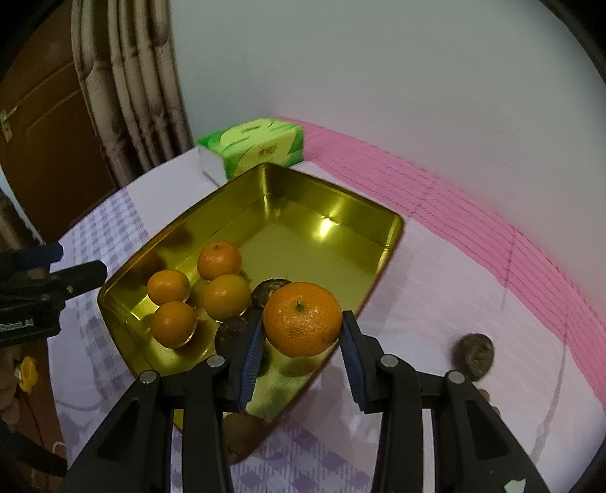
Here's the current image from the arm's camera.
[INFO] depth at the small round fruit seen at (173, 321) (cm): 15
[INFO] the orange seen at (302, 315) width estimate (cm): 4
[INFO] viewer distance to the dark brown wrinkled fruit seen at (266, 288) (cm): 18
